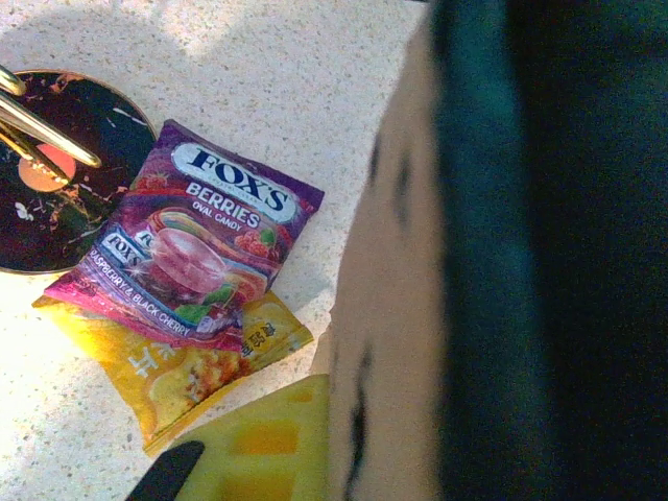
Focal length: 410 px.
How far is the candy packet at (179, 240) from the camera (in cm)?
26.6
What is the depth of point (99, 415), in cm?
28.2
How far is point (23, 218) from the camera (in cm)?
27.6
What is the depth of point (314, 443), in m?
0.07
